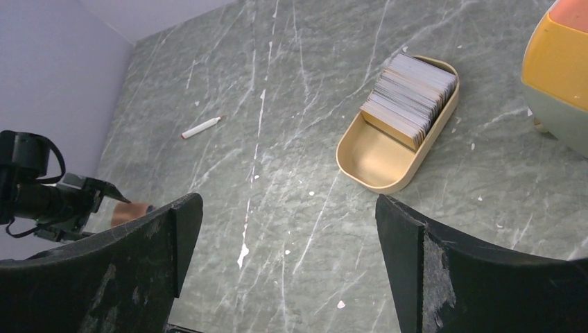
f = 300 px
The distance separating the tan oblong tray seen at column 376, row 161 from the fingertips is 30.4 centimeters.
